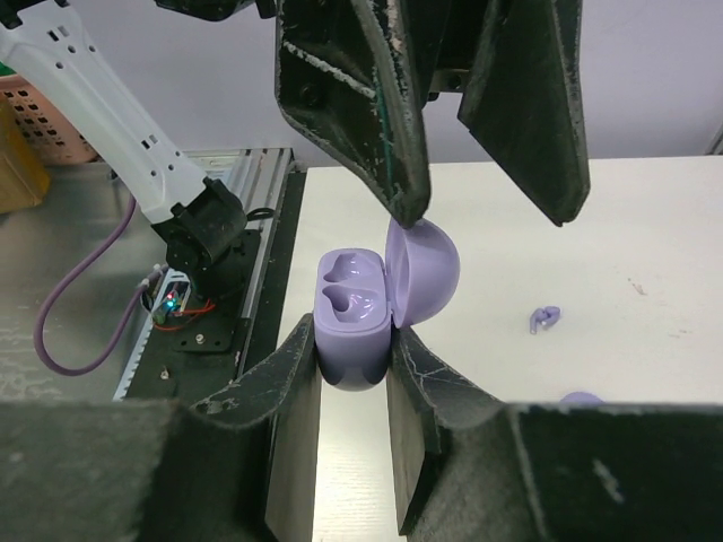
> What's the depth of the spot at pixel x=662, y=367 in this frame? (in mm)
458 millimeters.
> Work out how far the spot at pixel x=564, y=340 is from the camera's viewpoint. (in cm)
48.6 centimeters.
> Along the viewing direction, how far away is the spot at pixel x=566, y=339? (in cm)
48.7 centimeters.
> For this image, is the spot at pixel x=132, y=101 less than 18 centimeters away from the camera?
No.
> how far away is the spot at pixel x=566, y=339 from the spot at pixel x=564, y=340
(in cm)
0.3 centimeters.
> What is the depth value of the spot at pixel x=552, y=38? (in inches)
4.9 inches.
